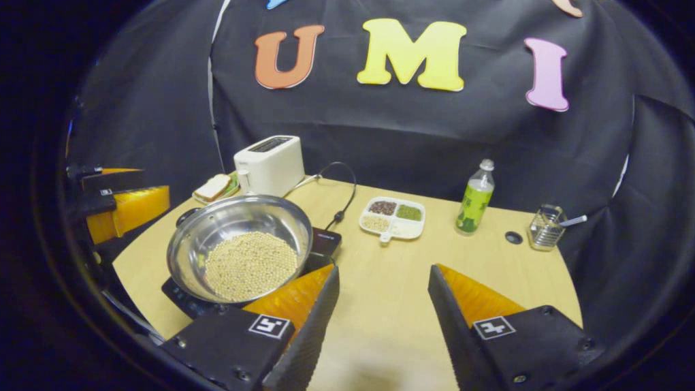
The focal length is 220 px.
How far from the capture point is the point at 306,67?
0.657 meters

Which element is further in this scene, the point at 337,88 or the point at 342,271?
the point at 337,88

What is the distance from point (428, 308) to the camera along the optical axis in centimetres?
31.7

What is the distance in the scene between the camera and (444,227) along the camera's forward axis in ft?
1.699

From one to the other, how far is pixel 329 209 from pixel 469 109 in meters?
0.557

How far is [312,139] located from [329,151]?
8.6 centimetres

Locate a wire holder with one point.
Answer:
(546, 227)

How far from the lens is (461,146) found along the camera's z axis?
62.8 cm

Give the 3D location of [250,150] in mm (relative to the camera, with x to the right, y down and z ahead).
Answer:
(-289, -142, 585)

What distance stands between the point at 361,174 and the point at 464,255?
0.516m

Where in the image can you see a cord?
(340, 216)

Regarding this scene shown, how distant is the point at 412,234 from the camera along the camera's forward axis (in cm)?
48.5

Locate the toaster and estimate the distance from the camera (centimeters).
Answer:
(270, 164), 57.1 centimeters

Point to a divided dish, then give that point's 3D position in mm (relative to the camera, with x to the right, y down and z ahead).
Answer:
(391, 217), at (111, 65, 541)

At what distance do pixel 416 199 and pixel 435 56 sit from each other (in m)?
0.538

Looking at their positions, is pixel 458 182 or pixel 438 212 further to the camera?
pixel 458 182

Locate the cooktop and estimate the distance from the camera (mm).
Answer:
(324,243), 416 mm

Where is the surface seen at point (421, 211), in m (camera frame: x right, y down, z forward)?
(0.198, 0.051, 0.563)

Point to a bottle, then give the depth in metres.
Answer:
[476, 199], 0.421 metres

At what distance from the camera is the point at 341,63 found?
62.4 cm

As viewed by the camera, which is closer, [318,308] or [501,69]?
[318,308]

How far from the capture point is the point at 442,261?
41.6 centimetres

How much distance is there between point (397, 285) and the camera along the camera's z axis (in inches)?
14.71
